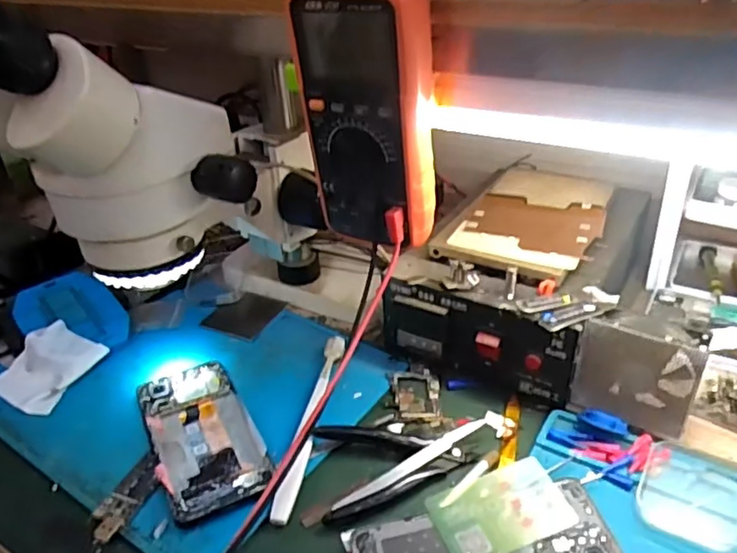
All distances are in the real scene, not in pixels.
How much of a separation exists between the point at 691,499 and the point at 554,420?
0.10 m

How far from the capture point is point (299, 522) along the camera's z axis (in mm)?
405

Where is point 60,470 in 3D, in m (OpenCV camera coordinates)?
(-0.224, 0.141, 0.443)

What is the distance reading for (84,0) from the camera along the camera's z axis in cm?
49.9

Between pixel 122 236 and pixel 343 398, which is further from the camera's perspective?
pixel 343 398

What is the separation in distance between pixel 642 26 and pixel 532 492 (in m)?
0.29

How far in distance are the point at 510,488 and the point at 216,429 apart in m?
0.22

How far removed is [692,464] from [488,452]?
0.451 feet

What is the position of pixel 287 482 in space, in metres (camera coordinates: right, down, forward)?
(-0.056, 0.142, 0.419)

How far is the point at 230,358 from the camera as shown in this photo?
0.55 metres

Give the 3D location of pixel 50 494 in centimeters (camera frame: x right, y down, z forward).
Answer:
(-22.8, 15.6, 43.7)

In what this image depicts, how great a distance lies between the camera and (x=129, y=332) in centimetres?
56.8

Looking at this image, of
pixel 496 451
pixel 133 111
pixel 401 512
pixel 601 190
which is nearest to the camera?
pixel 133 111

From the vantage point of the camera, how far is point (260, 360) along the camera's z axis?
0.54 m

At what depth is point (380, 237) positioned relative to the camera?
43.2 centimetres

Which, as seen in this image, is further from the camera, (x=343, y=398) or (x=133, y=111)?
(x=343, y=398)

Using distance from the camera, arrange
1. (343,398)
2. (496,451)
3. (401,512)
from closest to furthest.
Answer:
(401,512), (496,451), (343,398)

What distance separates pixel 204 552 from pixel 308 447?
97 mm

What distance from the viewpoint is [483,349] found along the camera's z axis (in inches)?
18.79

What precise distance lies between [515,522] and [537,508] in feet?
0.06

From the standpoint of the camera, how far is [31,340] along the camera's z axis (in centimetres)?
54.7

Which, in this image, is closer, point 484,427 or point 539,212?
point 484,427

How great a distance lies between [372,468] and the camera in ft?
1.46
